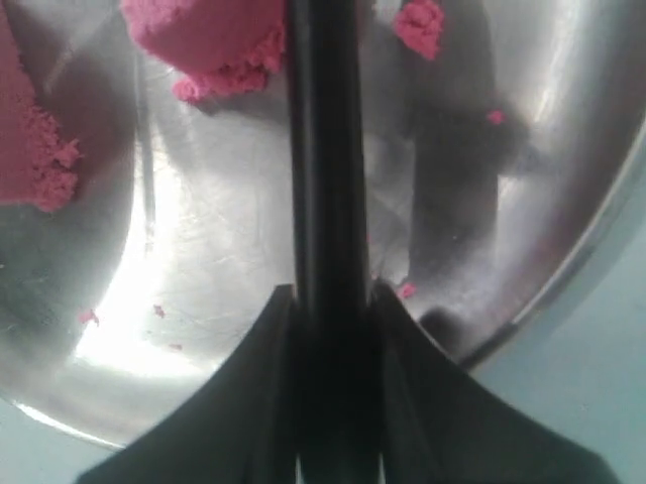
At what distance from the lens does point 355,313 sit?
105 millimetres

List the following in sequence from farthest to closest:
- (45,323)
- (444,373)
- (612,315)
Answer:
1. (45,323)
2. (612,315)
3. (444,373)

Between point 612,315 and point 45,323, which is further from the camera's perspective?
point 45,323

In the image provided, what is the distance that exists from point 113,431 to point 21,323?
0.153 feet

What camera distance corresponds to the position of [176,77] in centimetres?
14.2

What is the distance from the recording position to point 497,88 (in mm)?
121

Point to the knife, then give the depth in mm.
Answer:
(325, 151), 106 mm

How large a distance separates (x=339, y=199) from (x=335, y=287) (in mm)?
19

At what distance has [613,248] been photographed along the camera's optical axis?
4.47 inches

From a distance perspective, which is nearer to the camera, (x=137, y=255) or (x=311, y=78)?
(x=311, y=78)

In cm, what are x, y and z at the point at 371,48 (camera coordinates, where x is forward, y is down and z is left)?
(12.8, -4.4, -1.3)

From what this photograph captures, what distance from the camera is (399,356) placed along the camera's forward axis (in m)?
0.086

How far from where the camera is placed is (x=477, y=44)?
0.398 ft

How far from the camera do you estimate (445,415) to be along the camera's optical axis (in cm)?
6.9

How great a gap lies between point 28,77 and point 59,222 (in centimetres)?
4.6

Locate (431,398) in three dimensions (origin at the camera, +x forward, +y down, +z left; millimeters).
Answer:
(73, 26, -16)

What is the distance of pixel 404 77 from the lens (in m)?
0.127

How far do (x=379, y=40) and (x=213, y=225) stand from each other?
0.222 feet
